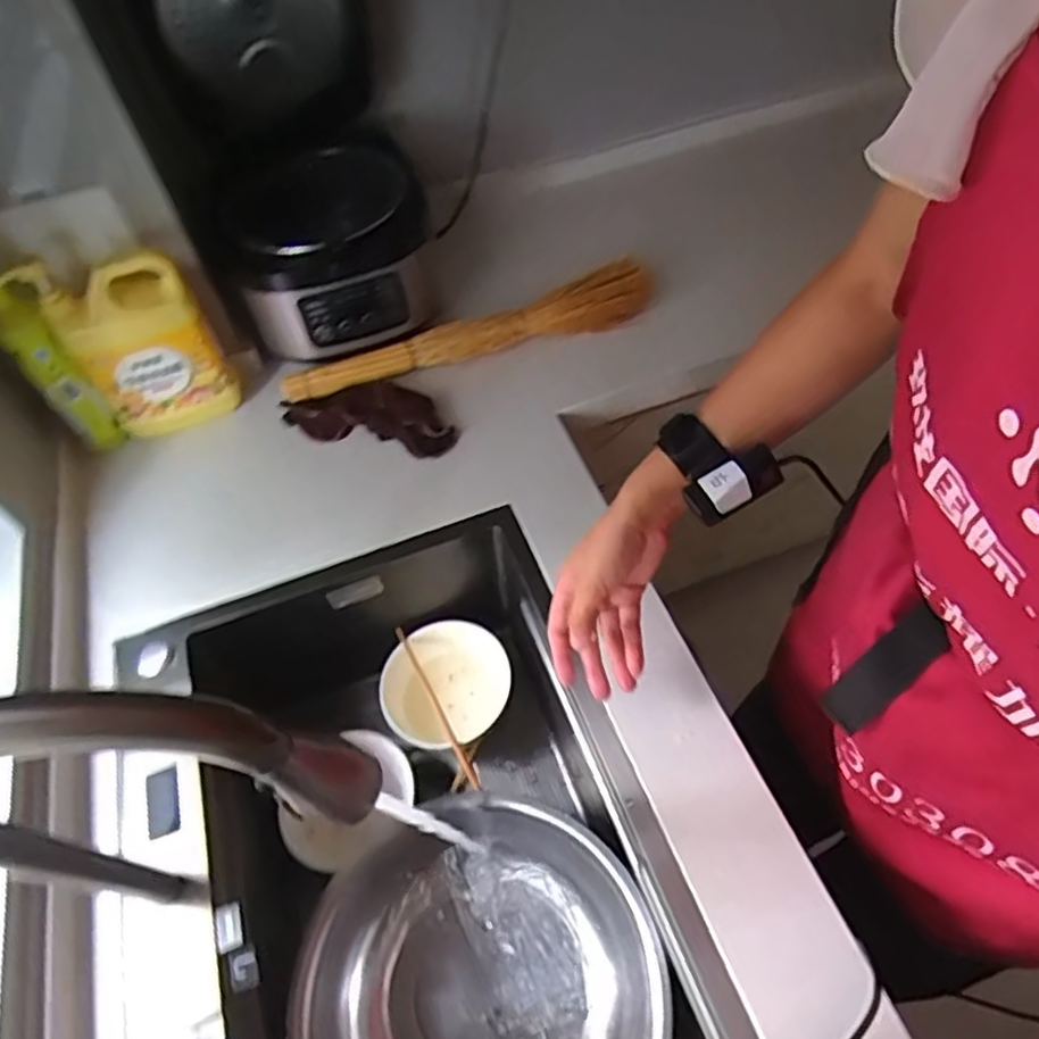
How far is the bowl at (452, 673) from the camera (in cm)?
85.6
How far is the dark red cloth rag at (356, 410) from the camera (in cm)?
88.1
